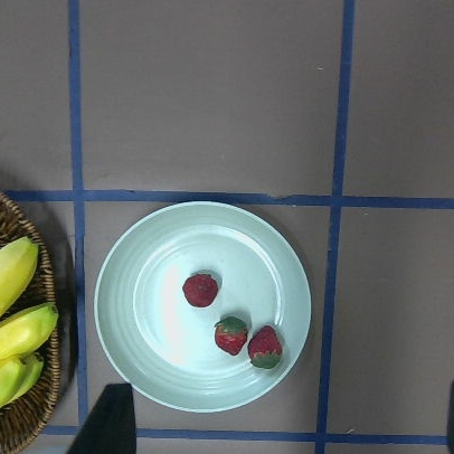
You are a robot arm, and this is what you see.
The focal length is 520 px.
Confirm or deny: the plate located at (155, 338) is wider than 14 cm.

Yes

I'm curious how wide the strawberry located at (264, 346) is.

2.9 cm

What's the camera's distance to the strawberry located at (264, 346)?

47.3 cm

